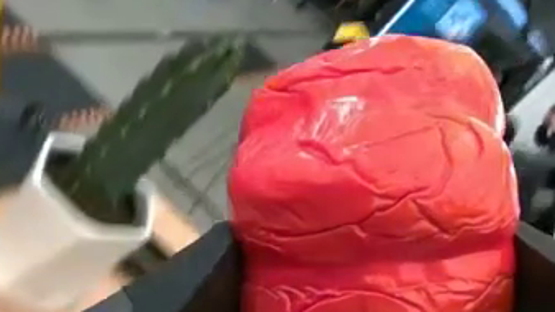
Input: Please report the distance between the lens and the spot at column 209, row 74.
Output: ~0.468 m
Input: How far is the spot at column 13, row 17 to the white pot near column 96, row 189?
Output: ~2.531 m
Input: does the orange-red fruit near column 375, row 230 sit further than 0.04 m away from the lens
Output: yep
Input: Give me the depth of the spot at column 13, row 17.
Output: ~2.701 m
Input: Out of the spot at column 375, row 168 and the white pot near column 96, row 189, which one is the farther away?
Output: the white pot near column 96, row 189
Input: Find the depth of the spot at column 168, row 41.
Output: ~3.832 m
Input: Seen from the camera, which is farther off, the spot at column 209, row 4 or the spot at column 138, row 165?
Output: the spot at column 209, row 4
